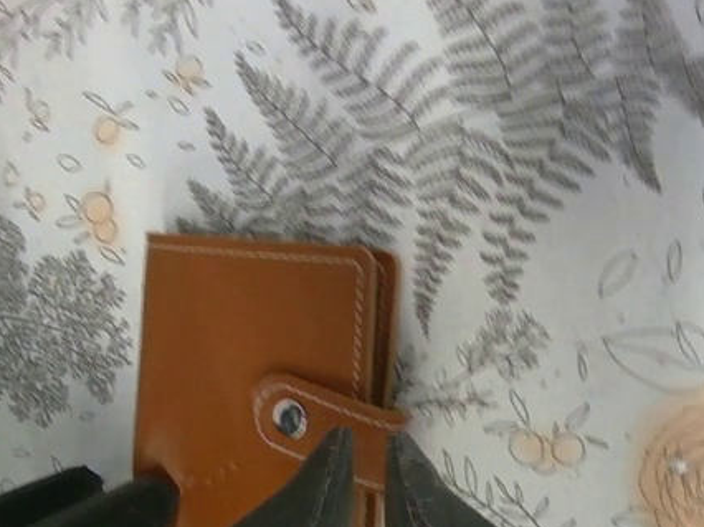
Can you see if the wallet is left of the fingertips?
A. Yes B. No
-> A.
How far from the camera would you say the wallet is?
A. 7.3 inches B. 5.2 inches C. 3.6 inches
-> A.
